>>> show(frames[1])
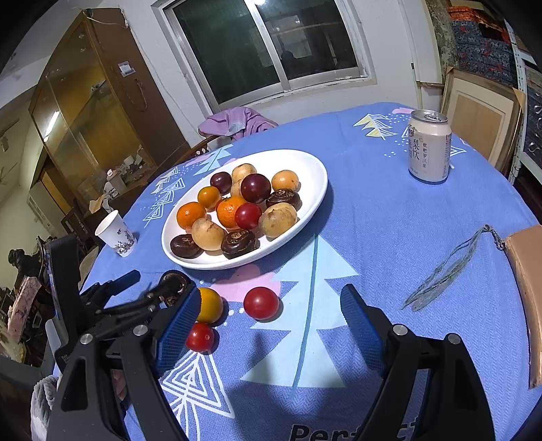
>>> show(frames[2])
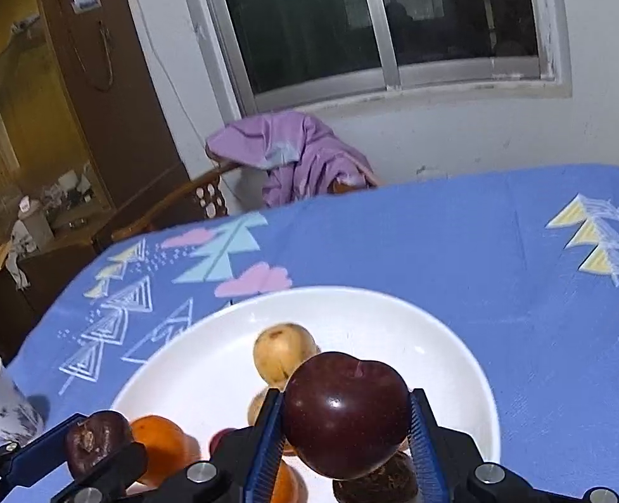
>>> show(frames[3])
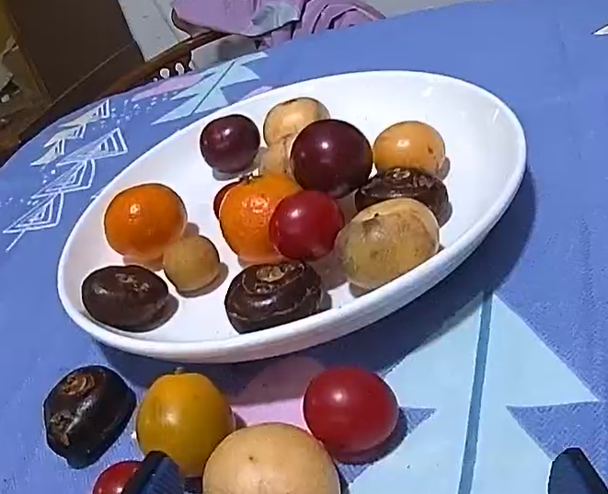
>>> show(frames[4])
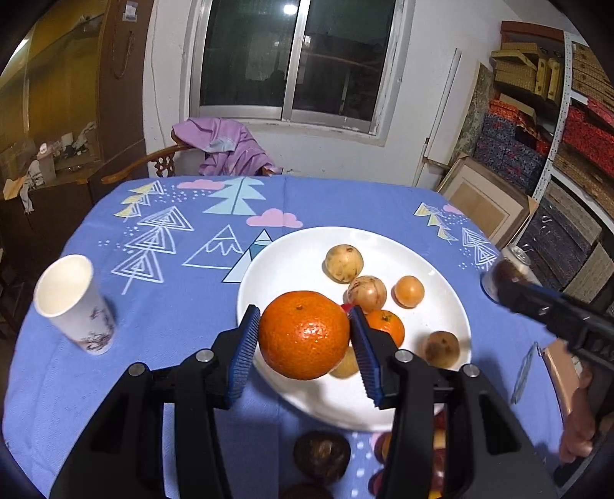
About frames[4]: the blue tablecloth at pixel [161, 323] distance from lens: 206mm
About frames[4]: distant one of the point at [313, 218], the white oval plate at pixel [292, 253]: the point at [313, 218]
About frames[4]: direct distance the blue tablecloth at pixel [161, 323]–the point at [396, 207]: 474mm
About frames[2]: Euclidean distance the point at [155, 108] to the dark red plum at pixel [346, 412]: 1442mm
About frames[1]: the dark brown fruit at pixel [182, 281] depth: 222mm
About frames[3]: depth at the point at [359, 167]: 267mm
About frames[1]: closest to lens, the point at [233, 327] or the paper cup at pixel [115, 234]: the point at [233, 327]
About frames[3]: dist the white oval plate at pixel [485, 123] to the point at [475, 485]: 200mm
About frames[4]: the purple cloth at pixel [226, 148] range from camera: 856mm
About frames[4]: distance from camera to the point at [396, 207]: 477mm
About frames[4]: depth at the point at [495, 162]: 1022mm
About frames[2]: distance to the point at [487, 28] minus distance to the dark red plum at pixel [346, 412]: 949mm
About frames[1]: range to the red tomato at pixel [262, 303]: 171mm
